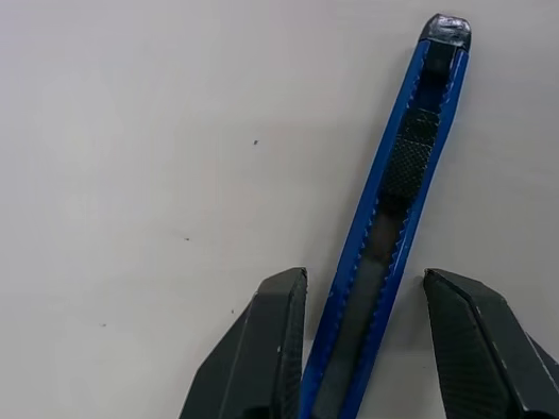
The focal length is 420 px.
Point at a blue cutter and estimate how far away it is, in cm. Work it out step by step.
Pixel: (352, 327)
Edges: (346, 242), (405, 261)
Span in the image = sqrt((405 - 346)^2 + (261 - 242)^2) = 62 px
Real span ≈ 1.5 cm
Distance = focal length * real span / span in the image = 420 * 1.5 / 62 = 10.2 cm
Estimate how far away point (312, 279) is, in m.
0.112
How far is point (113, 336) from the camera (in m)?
0.116
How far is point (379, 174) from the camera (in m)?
0.106
